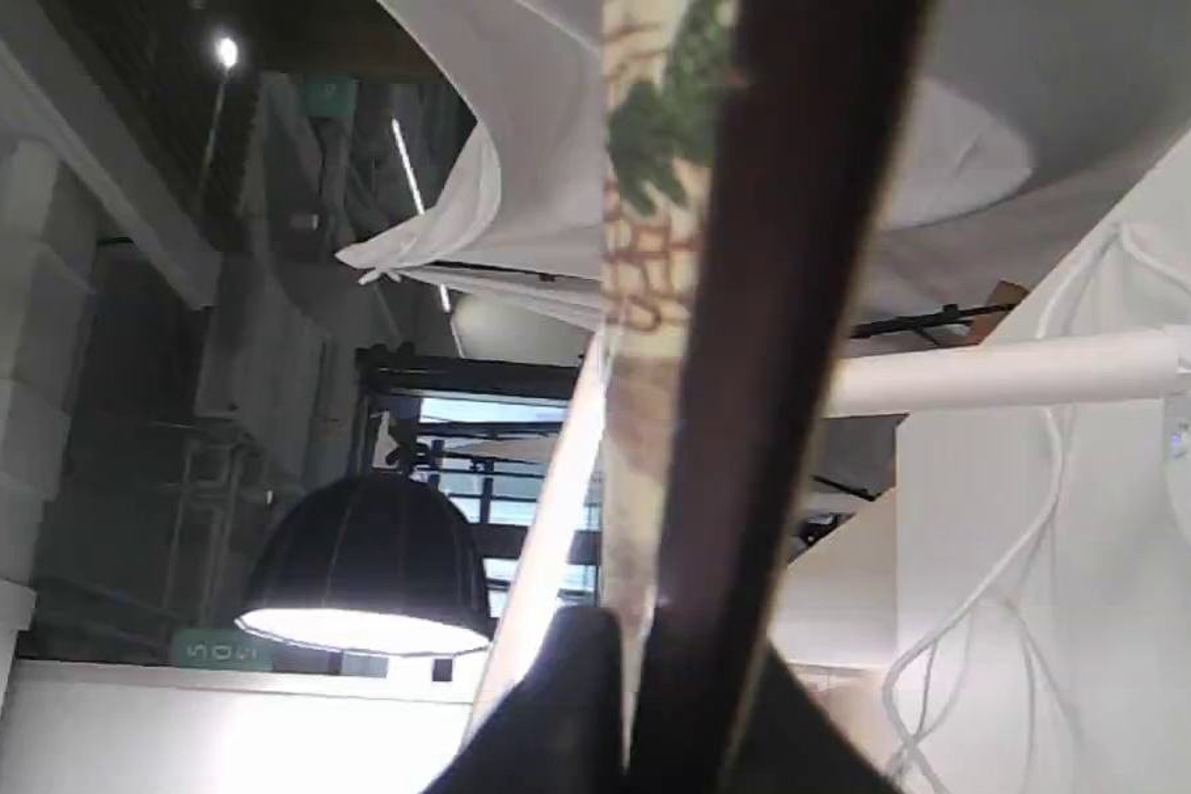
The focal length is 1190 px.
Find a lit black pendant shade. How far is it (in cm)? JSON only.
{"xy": [366, 565], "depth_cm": 355.7}
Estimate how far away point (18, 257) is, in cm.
424.4
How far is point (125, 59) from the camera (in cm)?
458.7
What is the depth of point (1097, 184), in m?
2.10
